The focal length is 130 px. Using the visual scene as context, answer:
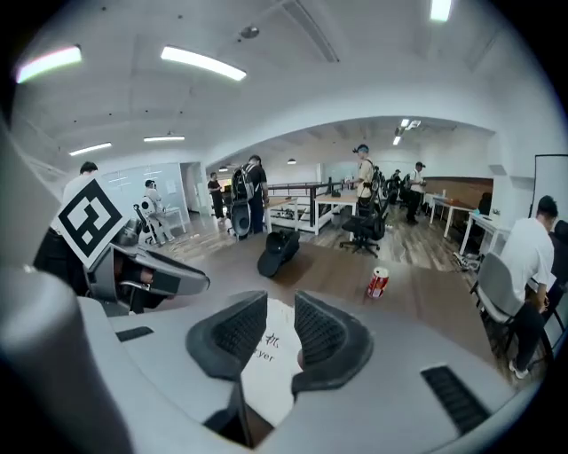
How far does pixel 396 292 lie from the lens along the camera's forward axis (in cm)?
34.5

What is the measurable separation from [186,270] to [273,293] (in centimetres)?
34.3

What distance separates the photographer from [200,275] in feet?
0.525

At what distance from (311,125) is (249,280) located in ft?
9.101

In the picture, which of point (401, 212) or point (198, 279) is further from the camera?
point (401, 212)

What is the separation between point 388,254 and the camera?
178.0cm

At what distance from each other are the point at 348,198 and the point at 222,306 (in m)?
2.713

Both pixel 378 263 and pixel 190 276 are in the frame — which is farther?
pixel 378 263

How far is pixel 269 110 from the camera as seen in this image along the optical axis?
99.38 inches

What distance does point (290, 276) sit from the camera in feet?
1.672

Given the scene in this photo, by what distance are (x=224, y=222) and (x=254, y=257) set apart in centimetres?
392.1

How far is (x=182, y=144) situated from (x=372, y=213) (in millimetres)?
6097

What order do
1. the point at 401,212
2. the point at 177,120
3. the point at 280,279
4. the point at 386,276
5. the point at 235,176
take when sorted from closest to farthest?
1. the point at 386,276
2. the point at 280,279
3. the point at 235,176
4. the point at 177,120
5. the point at 401,212

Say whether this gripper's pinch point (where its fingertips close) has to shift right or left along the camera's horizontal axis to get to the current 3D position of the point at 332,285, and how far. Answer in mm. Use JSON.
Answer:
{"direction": "right", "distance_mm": 187}

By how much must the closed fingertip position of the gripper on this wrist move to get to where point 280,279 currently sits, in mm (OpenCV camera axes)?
(1, 160, 387)

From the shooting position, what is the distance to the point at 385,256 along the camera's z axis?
1.752 metres

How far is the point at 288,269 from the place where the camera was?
555 millimetres

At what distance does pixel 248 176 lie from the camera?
1708 mm

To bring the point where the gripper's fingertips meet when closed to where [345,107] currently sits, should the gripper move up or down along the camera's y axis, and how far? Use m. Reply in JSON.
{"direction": "up", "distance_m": 2.046}

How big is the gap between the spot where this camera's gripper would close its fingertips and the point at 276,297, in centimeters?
35.7

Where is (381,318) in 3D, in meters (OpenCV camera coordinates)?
(0.277, 0.263, 0.276)

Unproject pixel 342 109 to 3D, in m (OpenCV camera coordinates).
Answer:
(1.040, -1.978, 1.765)

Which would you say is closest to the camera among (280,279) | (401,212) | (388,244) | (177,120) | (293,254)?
(280,279)

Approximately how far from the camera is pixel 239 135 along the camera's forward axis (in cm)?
327.6

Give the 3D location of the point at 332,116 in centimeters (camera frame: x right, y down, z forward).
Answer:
(89.7, -190.8, 190.7)

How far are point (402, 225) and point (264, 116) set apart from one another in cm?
440.1
